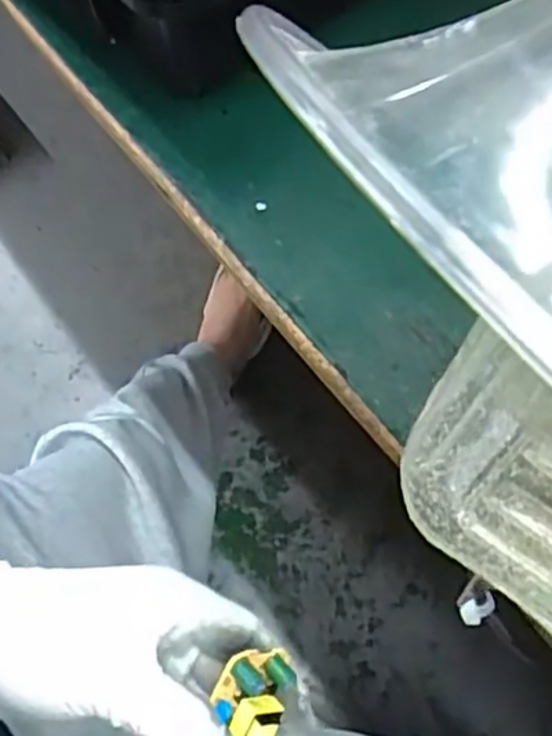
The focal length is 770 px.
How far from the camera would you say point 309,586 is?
3.254ft

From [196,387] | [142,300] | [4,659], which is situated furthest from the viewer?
[142,300]

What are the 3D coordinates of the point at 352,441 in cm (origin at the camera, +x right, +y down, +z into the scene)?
(9.9, 9.3, 99.9)

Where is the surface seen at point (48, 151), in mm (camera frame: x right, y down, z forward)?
(-380, -364, 1290)

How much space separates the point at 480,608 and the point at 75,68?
0.33m

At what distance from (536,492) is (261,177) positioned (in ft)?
0.86

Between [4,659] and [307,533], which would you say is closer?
[4,659]

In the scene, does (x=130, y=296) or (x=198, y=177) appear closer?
(x=198, y=177)

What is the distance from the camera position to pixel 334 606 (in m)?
0.98

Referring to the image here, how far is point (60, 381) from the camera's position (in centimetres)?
110.9

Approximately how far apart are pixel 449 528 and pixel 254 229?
0.772ft

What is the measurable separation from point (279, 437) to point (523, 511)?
890 millimetres

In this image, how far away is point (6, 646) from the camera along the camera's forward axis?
0.32m

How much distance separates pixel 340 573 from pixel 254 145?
713 mm

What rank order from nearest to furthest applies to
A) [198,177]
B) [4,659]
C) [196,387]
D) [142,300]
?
1. [4,659]
2. [198,177]
3. [196,387]
4. [142,300]

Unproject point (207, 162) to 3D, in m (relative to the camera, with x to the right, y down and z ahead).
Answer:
(-0.034, -0.103, 0.382)

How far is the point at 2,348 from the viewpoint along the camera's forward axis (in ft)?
3.71

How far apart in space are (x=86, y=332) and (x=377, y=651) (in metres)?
0.58

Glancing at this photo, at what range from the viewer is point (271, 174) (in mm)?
374

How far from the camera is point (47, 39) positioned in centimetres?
41.6

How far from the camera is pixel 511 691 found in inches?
36.68

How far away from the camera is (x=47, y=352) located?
3.671ft
